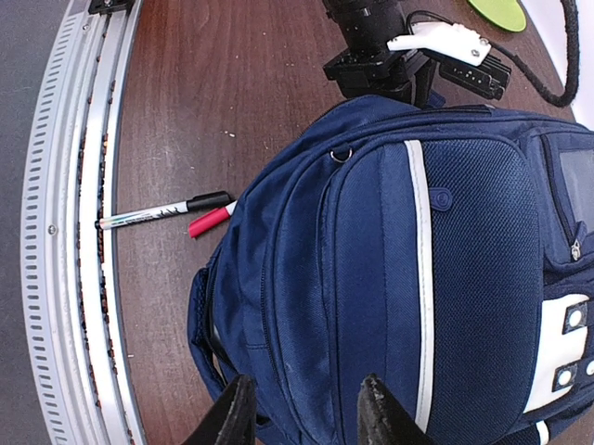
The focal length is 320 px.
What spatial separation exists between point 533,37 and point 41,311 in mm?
869

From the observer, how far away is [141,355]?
0.26m

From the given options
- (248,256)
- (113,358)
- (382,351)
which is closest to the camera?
(382,351)

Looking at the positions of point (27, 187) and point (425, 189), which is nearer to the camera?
point (425, 189)

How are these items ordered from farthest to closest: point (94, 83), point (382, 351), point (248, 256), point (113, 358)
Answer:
point (94, 83), point (113, 358), point (248, 256), point (382, 351)

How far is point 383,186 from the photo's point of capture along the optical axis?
0.16 meters

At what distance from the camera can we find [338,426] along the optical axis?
16.0cm

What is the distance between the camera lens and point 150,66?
31.0 cm

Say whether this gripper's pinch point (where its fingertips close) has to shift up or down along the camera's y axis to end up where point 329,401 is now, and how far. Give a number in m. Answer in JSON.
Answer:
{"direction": "down", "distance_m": 0.063}

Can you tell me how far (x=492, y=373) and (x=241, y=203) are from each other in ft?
0.65

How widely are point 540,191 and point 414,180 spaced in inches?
4.59

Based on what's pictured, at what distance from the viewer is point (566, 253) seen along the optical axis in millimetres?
184

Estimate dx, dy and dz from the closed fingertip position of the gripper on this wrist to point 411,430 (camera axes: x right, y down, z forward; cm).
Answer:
(2.4, -0.6, -3.3)

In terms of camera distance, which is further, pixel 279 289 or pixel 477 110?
pixel 477 110

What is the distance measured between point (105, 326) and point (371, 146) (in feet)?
0.96

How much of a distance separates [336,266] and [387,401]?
9.1 cm

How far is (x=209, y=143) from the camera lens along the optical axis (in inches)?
11.95

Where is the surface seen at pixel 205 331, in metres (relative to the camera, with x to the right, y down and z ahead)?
(-0.071, 0.082, 0.216)

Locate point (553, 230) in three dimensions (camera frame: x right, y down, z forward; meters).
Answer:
(0.189, 0.007, 0.184)

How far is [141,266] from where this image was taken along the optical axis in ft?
0.91

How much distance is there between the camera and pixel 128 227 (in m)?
0.28

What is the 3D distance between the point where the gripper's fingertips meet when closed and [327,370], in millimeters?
90

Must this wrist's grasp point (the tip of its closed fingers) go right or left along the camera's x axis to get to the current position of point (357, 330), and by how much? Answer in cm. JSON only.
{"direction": "right", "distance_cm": 2.8}

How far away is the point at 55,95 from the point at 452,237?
0.44 meters

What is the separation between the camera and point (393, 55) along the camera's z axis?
213mm

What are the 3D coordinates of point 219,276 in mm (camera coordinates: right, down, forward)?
(-53, 36, 197)

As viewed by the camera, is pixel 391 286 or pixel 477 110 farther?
pixel 477 110
